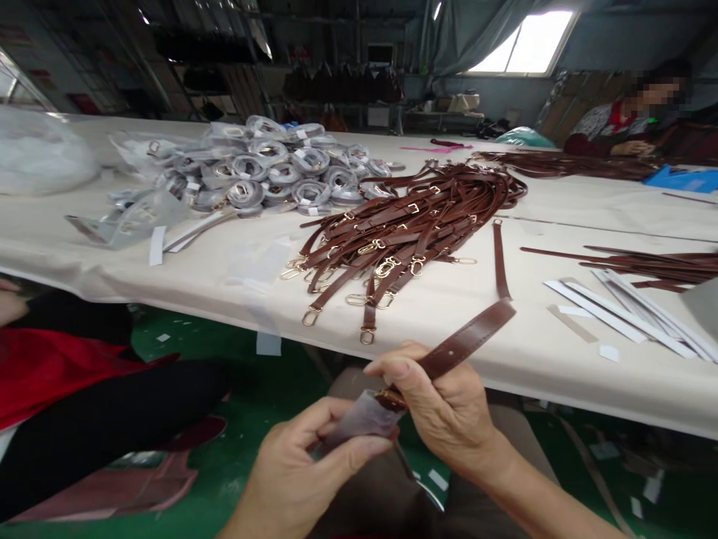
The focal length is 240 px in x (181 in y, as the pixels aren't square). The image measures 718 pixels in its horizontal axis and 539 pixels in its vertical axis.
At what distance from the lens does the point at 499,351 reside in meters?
0.353

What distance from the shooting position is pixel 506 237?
0.589 m

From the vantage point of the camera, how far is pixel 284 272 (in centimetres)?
50.0

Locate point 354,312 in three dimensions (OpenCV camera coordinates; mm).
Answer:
(-5, 98, 419)

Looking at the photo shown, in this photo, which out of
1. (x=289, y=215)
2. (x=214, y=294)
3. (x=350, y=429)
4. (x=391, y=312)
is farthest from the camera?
(x=289, y=215)

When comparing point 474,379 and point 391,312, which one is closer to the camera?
point 474,379

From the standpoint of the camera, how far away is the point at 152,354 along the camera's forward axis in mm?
1143

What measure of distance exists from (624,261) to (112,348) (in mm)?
1399

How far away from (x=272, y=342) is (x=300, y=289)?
18.7 centimetres

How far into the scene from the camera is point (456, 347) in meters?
0.155

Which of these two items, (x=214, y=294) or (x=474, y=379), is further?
(x=214, y=294)

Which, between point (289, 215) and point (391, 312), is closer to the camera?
point (391, 312)

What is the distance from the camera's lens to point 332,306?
0.433m

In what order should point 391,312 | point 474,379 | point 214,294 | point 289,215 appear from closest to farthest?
1. point 474,379
2. point 391,312
3. point 214,294
4. point 289,215

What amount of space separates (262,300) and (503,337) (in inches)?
16.67

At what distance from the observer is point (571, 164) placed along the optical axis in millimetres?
1036

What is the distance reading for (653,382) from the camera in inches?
11.97

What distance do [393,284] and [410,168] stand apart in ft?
3.003

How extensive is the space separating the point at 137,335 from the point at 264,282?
1.196m

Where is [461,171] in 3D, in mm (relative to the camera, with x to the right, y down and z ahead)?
(421, -532, 934)

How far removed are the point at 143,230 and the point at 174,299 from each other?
0.242 meters

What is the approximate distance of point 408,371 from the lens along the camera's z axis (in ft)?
0.517

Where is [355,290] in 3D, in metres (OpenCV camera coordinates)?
(-0.004, 0.051, 0.446)
